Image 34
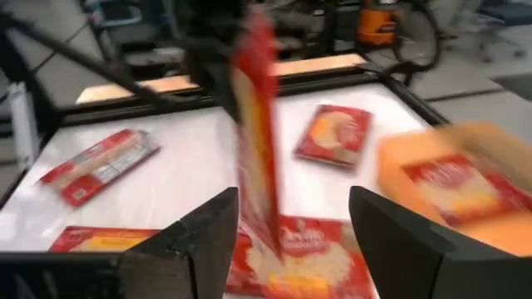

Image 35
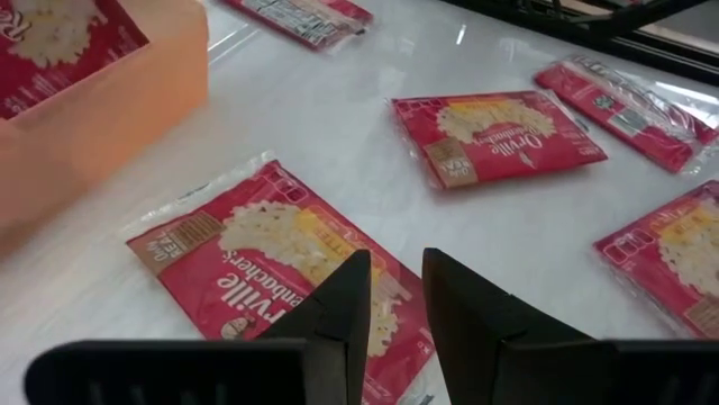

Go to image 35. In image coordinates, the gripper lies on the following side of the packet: left.
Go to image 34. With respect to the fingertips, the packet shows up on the left side of the frame.
